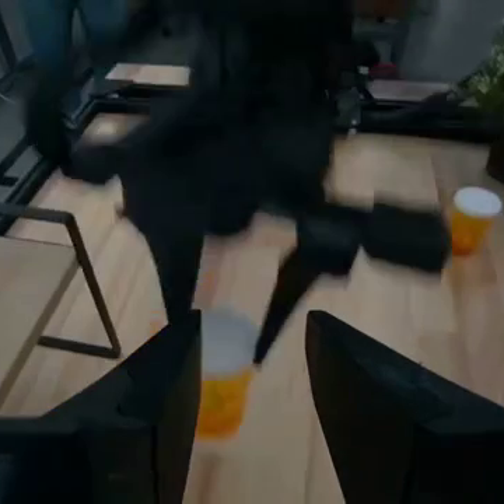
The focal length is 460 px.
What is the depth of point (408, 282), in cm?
48.8
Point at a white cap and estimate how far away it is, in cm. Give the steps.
Pixel: (476, 202)
Edge pixels: (454, 199), (501, 205)
Span in pixels = √((501 − 454)² + (205 − 199)²) = 47 px
Physical span ≈ 4.7 cm
Distance = focal length × physical span / span in pixels = 460 × 4.7 / 47 = 46.0 cm
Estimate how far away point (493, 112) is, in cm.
51.5
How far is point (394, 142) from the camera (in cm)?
67.6
